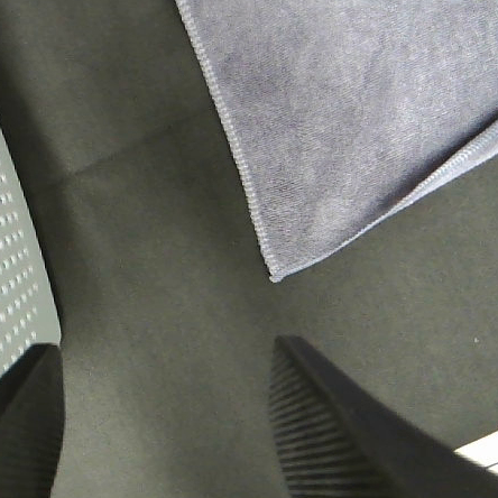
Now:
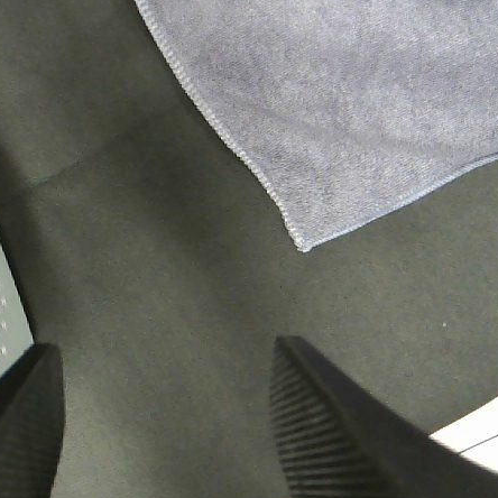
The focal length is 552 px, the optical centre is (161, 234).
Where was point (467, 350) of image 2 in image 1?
[497, 368]
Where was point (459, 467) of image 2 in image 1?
on the gripper
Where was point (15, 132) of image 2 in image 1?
[55, 120]
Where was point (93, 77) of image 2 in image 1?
[137, 69]
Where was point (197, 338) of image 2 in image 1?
[223, 336]
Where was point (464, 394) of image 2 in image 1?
[491, 412]
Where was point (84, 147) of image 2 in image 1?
[123, 138]
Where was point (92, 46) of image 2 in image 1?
[138, 38]
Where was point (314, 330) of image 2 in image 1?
[342, 337]
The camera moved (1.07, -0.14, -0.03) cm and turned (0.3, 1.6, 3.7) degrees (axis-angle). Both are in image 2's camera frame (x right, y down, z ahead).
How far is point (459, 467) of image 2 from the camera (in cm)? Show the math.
In image 1: it moves with the camera, so can't triangulate
Depth by eye ≈ 7.1 cm
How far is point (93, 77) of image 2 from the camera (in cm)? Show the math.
In image 1: (137, 69)
Lens distortion: small
With the camera's turn undone = (137, 69) rotated by (-0.3, -1.6, -3.7) degrees = (111, 74)
Parallax in x = 111 - 93 = 18 px
Pixels from centre = 111 - 161 = -50 px
Depth = (focal length * move right - pixels from centre * move ahead) / parallax = (552 * 1.07 - (-50) * (-0.03)) / 18 = (590.64 - 1.5) / 18 = 589.14 / 18 = 32.7 cm
